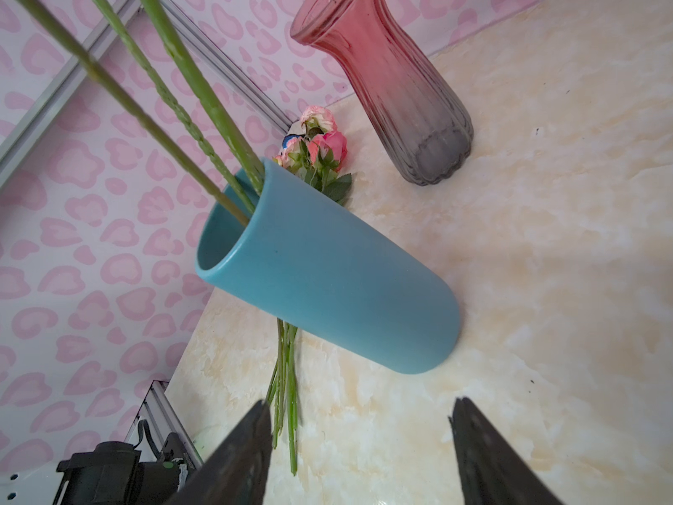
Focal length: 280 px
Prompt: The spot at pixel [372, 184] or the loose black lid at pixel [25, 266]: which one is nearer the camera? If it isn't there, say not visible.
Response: not visible

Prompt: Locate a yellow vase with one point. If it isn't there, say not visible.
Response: not visible

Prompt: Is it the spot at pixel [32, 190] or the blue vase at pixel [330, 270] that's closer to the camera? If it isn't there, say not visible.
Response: blue vase at pixel [330, 270]

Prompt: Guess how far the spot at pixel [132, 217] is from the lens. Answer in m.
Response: 0.679

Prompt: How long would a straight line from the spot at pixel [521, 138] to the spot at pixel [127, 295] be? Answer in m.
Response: 0.803

